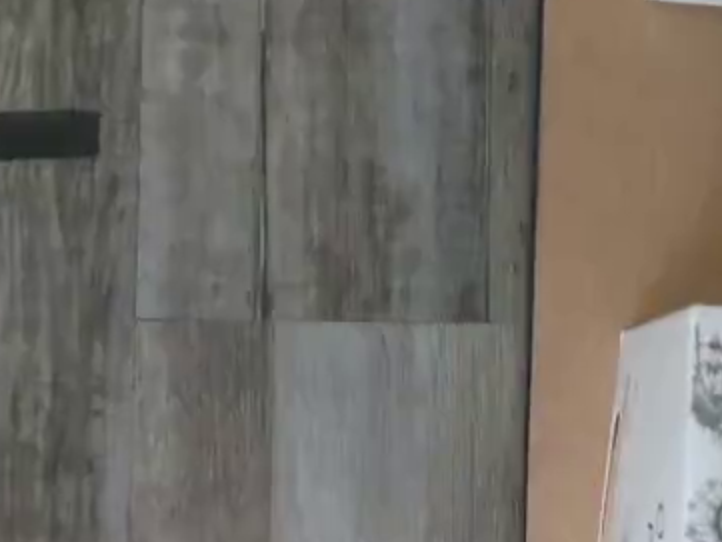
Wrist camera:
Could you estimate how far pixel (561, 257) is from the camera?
Estimated at 37.9 cm.
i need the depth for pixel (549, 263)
38.0 cm or so.
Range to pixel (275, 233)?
Maybe 46.5 cm.
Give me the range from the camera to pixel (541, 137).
Its depth is about 38.4 cm.
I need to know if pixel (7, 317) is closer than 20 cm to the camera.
no
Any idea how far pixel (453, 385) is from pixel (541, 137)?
approx 11.2 cm
